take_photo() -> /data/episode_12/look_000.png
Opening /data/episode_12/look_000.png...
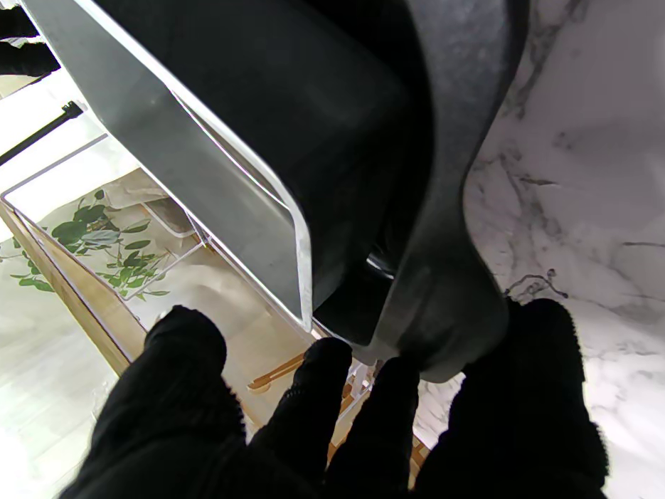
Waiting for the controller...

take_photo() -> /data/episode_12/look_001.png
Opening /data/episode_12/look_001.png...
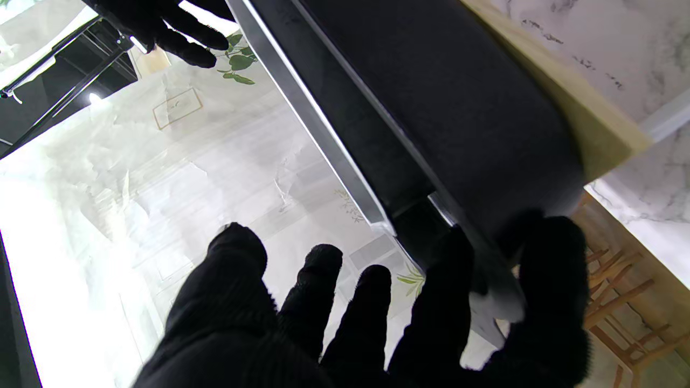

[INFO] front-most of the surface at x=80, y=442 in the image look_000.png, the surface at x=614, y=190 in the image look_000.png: The surface at x=614, y=190 in the image look_000.png
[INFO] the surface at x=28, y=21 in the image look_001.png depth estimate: 1.165 m
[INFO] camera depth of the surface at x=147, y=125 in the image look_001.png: 0.788 m
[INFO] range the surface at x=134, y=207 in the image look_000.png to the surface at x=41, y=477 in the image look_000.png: 0.625 m
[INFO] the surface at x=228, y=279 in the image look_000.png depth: 0.950 m
